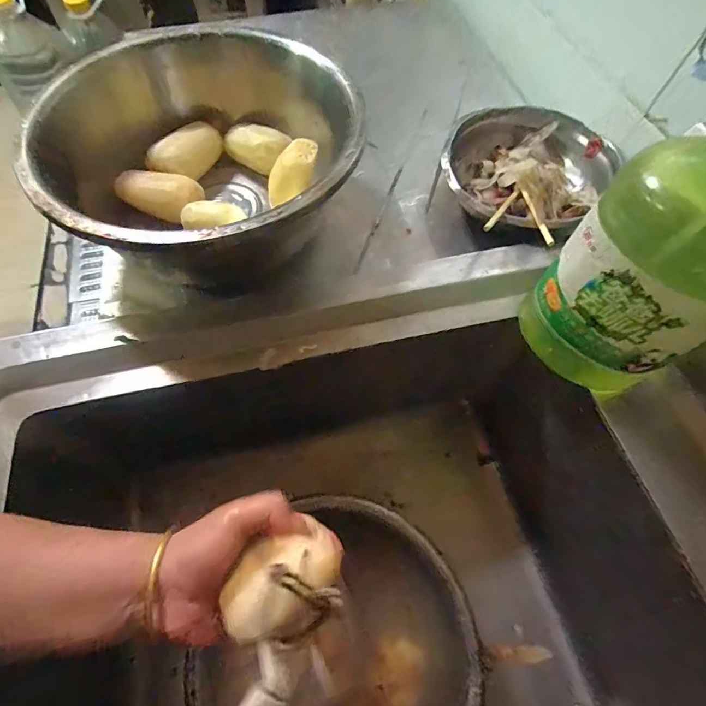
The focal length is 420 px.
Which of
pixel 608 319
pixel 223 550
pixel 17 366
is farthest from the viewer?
pixel 17 366

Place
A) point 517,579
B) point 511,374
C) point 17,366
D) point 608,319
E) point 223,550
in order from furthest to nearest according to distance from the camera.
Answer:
1. point 517,579
2. point 511,374
3. point 17,366
4. point 608,319
5. point 223,550

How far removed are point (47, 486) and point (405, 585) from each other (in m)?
0.402

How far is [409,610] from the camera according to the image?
1.577 feet

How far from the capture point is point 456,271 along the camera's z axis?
438 mm

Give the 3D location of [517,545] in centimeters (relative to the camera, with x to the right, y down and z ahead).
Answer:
(21.2, 24.8, 59.4)

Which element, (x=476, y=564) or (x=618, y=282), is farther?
(x=476, y=564)

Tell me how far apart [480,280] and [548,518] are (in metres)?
0.343

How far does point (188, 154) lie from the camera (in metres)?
0.480

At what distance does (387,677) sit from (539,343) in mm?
368

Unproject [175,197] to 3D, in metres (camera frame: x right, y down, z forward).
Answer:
(-0.195, -0.171, 0.433)

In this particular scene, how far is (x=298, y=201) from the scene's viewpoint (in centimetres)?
33.4

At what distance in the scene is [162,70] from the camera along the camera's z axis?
504mm

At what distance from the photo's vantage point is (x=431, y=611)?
47.4 cm

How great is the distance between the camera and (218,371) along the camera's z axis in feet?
1.262

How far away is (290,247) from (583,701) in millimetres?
581

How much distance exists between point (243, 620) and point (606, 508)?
0.476m

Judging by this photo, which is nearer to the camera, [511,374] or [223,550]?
[223,550]

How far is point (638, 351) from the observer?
1.091ft

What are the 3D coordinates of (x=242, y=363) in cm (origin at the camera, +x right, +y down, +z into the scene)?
(-10.5, 0.8, 38.8)

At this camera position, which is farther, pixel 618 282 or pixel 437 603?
pixel 437 603

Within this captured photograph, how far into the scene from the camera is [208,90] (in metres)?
0.547

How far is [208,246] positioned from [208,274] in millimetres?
32
